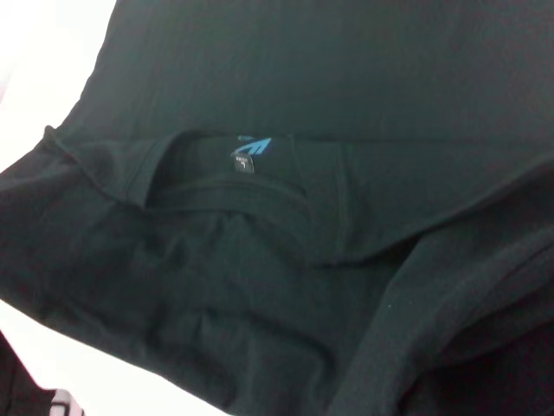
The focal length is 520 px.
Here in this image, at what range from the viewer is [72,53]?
0.647 m

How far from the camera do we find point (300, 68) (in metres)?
0.372

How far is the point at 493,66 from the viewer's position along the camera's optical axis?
0.280 meters

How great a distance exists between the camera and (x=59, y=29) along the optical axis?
2.292 ft

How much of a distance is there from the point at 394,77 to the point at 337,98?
42mm

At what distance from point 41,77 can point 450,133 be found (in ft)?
1.912

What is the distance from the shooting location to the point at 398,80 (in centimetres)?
32.0

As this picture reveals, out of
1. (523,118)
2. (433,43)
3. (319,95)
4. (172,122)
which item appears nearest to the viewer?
(523,118)

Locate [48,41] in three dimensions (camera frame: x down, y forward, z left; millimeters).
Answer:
(-225, 710, 313)

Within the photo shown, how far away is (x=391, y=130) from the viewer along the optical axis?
1.044ft

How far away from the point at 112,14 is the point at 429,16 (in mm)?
402

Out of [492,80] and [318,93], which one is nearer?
[492,80]

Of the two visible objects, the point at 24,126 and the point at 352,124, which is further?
the point at 24,126

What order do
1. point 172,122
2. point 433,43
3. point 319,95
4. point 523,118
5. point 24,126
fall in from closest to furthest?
point 523,118 → point 433,43 → point 319,95 → point 172,122 → point 24,126

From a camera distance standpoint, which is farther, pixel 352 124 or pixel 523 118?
pixel 352 124

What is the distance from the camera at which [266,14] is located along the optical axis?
1.346ft

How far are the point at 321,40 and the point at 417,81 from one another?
8.6cm

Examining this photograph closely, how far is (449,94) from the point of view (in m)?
0.296

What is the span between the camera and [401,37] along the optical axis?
1.059 feet

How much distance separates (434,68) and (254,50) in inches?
6.07

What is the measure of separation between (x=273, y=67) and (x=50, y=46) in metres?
0.445

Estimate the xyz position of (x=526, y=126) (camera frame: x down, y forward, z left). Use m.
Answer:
(-0.041, 0.265, -0.122)

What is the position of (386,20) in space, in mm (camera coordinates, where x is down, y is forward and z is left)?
(-119, 332, -66)
